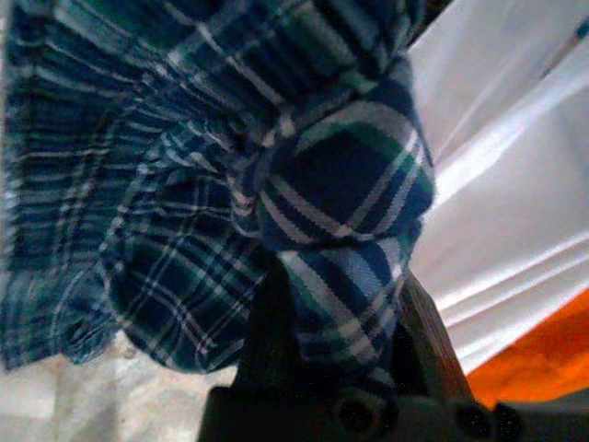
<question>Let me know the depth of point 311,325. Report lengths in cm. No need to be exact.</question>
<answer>6 centimetres.</answer>
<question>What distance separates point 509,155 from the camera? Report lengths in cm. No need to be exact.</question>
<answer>33 centimetres.</answer>
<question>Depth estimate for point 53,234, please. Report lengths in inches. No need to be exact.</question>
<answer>4 inches.</answer>
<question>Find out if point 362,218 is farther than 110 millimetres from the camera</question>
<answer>No.</answer>
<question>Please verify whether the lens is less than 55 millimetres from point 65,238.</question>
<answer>No.</answer>
